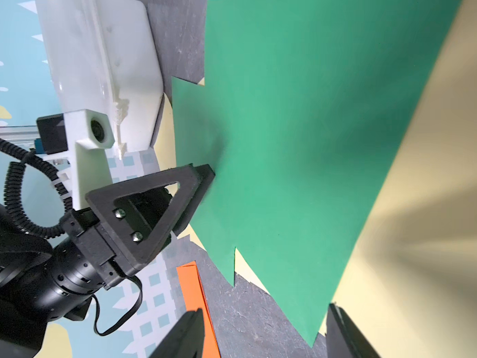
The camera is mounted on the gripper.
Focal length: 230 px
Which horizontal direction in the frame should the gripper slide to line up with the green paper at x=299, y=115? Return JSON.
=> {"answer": "right"}
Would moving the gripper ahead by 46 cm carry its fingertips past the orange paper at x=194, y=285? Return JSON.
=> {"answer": true}
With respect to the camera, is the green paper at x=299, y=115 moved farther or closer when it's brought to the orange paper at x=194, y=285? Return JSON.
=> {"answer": "farther"}
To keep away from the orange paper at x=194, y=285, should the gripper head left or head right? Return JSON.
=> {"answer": "right"}
